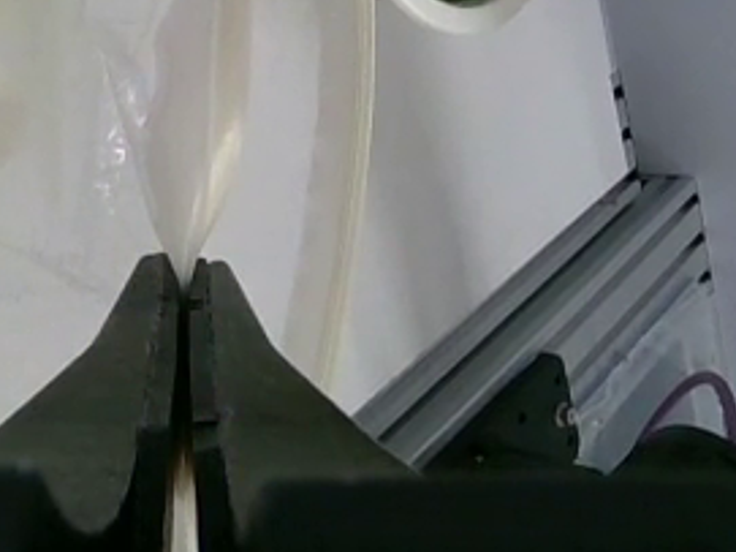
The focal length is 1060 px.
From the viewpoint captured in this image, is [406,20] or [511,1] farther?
[406,20]

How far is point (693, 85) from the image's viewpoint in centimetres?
73.6

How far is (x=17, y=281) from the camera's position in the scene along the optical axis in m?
0.34

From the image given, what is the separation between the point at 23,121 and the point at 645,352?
513 mm

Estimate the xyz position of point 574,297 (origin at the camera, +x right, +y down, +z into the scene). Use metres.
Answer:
(0.121, 0.011, 0.663)

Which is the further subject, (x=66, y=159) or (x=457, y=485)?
(x=66, y=159)

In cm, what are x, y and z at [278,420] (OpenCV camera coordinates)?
(-0.8, 1.2, 9.0)

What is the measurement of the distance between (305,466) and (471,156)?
50.6cm

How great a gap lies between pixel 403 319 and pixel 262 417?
0.45m

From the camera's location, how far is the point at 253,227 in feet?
1.48

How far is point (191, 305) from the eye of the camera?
12.2 centimetres

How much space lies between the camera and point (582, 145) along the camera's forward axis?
678 millimetres

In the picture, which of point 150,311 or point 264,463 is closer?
point 264,463

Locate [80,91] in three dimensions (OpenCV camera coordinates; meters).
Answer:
(-0.091, -0.058, 0.323)

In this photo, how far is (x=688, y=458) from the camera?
509mm

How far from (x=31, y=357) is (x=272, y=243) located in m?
0.15

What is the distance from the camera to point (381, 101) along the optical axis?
510 mm

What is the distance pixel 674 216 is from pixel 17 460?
722mm

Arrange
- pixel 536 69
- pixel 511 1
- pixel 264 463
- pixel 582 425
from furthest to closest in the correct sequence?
pixel 582 425 > pixel 536 69 > pixel 511 1 > pixel 264 463

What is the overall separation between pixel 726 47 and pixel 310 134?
0.36m

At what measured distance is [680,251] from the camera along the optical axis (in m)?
0.77

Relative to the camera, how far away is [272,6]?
1.442ft

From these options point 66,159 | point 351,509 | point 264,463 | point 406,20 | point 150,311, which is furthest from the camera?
point 406,20
